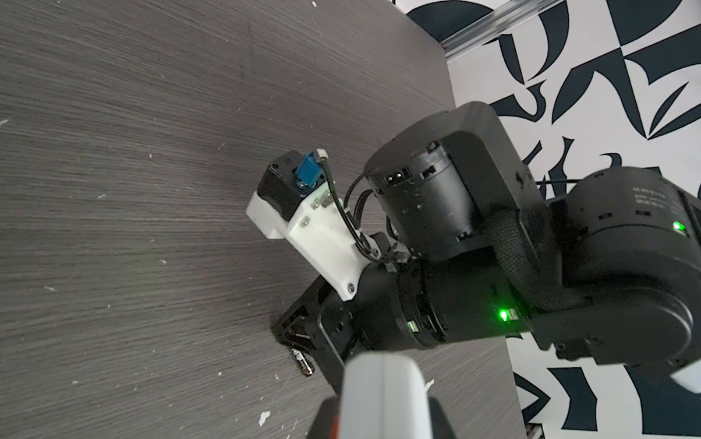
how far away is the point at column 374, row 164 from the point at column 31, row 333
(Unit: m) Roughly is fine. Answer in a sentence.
A straight line from the point at column 31, row 333 to the point at column 374, row 164 would be 0.20 metres long.
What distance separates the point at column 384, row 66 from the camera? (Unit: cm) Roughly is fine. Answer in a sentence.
The z-distance from the camera to the point at column 384, row 66 is 58 centimetres.
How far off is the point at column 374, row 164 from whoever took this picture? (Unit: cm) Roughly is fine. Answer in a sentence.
In this image, the depth of the point at column 374, row 164 is roughly 19 centimetres.
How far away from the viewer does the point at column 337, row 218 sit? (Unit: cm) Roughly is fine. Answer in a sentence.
The distance from the camera to the point at column 337, row 218 is 27 centimetres.
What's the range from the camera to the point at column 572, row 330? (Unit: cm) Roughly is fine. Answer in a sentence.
The estimated depth of the point at column 572, row 330 from the camera is 17 centimetres.
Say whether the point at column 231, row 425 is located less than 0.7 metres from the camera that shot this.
yes
